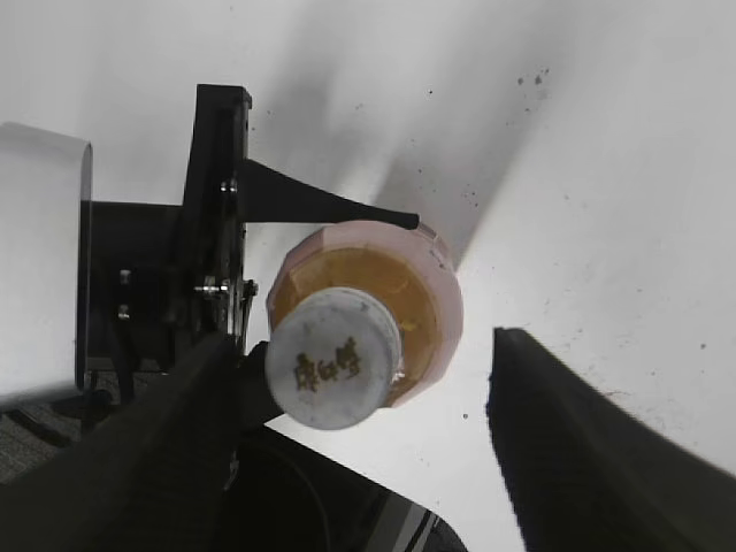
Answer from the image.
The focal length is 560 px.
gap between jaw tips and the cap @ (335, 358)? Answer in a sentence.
The Euclidean distance from the gripper fingertips to the cap @ (335, 358) is 0.007 meters.
